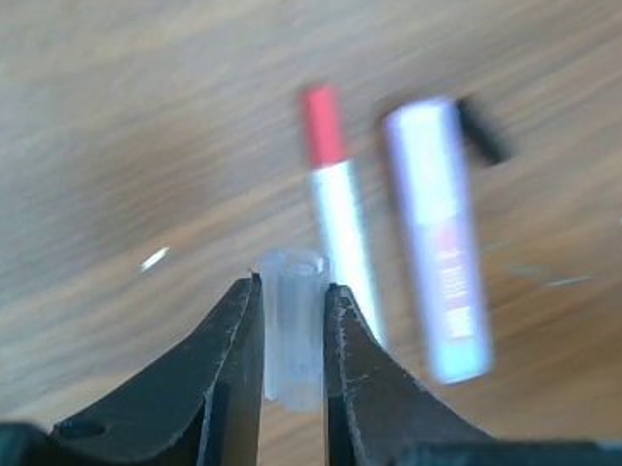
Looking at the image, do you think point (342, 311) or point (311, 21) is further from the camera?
point (311, 21)

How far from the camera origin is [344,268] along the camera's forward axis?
267 mm

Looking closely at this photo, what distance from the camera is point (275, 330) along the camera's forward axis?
0.506ft

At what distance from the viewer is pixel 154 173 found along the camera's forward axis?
252 mm

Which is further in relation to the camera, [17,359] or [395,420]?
[17,359]

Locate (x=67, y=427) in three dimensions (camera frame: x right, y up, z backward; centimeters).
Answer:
(-2.7, -2.1, -7.5)

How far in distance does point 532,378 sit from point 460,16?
0.538 feet

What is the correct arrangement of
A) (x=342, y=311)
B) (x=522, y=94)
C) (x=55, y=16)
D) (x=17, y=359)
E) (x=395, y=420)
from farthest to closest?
(x=522, y=94) → (x=17, y=359) → (x=55, y=16) → (x=342, y=311) → (x=395, y=420)

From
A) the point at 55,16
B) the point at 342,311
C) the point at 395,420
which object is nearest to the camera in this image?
the point at 395,420

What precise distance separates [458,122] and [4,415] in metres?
0.211

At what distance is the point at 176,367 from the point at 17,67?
180 mm

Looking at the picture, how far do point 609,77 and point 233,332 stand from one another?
24.0 centimetres

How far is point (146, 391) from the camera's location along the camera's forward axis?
0.287 feet

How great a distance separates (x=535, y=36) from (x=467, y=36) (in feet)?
0.103

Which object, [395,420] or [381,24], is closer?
[395,420]

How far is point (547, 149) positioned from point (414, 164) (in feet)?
0.228

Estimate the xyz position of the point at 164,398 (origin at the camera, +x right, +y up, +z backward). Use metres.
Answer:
(-0.018, -0.021, -0.085)

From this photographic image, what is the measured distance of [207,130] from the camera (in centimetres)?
25.3

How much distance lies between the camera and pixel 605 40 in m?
0.280

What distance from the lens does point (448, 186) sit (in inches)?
10.21

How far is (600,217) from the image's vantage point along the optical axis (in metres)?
0.296

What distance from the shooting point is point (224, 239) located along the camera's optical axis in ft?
0.860

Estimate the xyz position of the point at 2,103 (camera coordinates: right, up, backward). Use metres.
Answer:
(-0.110, 0.046, -0.236)
